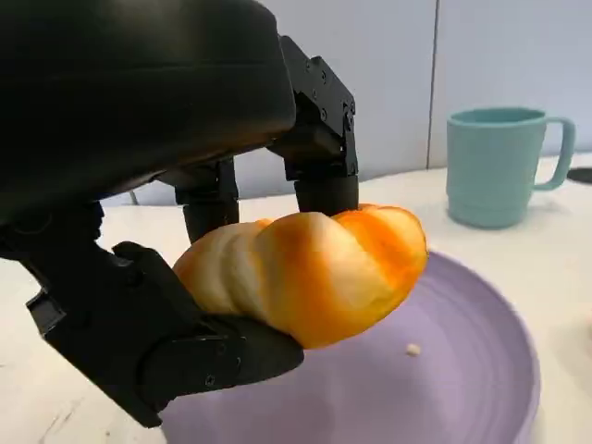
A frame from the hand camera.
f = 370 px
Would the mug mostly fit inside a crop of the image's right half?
yes
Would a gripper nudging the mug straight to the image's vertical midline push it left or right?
left
